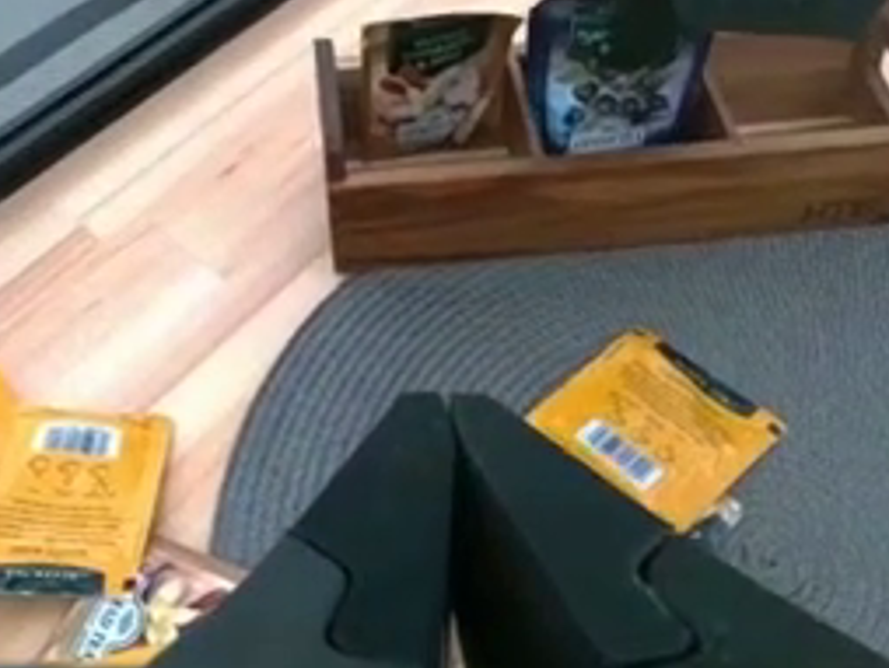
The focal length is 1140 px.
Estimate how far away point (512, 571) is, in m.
0.08
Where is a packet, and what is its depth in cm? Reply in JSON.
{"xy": [670, 435], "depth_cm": 40.0}
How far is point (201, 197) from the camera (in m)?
0.50
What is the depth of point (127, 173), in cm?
51.1
